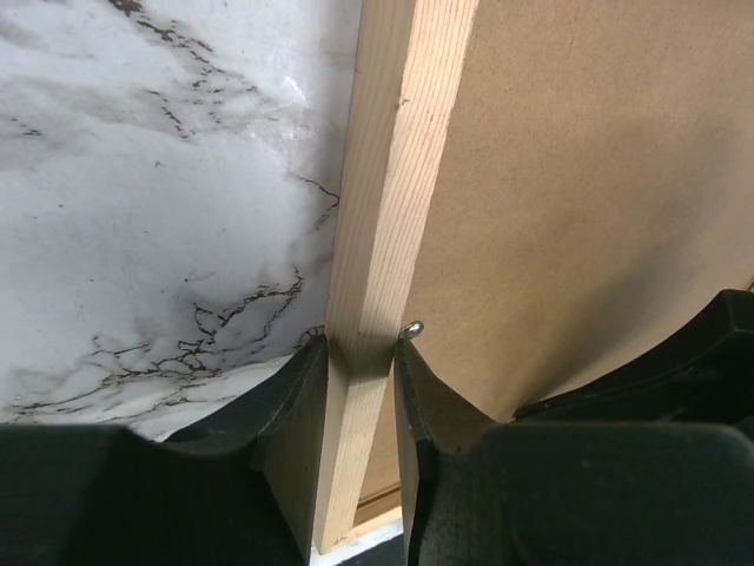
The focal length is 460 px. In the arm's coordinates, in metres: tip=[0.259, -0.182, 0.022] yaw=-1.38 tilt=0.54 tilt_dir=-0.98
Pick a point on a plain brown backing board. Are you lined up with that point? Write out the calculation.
Plain brown backing board: at (593, 209)
Going straight down, the gripper lands at: (360, 347)
Error right in the image ≈ 0.106 m
Error up in the image ≈ 0.019 m
Image right, in the arm's axes = (cos(yaw), sin(yaw)) = (cos(-1.38), sin(-1.38)) = (0.190, -0.982)
Image up, in the arm's axes = (-sin(yaw), cos(yaw)) = (0.982, 0.190)
Move = error right × image right + error up × image up = 0.106 × (0.190, -0.982) + 0.019 × (0.982, 0.190) = (0.039, -0.100) m
Goal = tip + move = (0.259, -0.182) + (0.039, -0.100) = (0.298, -0.282) m
Length of the move = √(0.039² + (-0.100)²) = 0.107 m
Lined up (within 0.02 m)? 0.107 ≥ 0.02, so no
